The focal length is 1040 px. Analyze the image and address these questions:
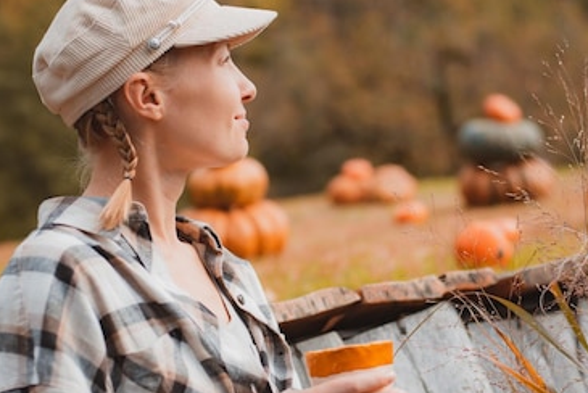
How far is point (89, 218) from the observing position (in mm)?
1696

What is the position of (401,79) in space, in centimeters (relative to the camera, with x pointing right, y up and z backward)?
(224, 242, -2164)

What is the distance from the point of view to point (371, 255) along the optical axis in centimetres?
573

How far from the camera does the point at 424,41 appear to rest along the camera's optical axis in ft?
72.3

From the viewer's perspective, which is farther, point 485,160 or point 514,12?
point 514,12

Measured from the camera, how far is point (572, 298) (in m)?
2.84

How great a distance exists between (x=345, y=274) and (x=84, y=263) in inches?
132

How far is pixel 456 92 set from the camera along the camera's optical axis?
21.3 m

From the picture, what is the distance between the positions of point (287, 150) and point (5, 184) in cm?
598

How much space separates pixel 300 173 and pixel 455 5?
6.08m

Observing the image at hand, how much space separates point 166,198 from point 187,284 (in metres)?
0.16

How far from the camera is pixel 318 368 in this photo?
5.42ft

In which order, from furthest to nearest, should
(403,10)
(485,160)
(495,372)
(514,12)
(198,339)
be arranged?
(514,12) → (403,10) → (485,160) → (495,372) → (198,339)

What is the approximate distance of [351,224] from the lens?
30.7 ft

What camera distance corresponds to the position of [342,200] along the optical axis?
1198 centimetres

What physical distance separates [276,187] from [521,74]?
18.2 feet

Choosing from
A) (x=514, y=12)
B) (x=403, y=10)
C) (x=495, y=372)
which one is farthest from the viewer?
(x=514, y=12)

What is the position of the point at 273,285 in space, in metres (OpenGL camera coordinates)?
(-0.10, -0.42, -4.82)

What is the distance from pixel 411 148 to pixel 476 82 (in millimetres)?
2172

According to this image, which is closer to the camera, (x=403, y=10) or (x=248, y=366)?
(x=248, y=366)

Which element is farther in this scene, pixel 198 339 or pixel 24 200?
pixel 24 200

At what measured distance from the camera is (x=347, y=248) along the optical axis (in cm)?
661

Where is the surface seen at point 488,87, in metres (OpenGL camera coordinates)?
(3.96, 2.21, -21.25)
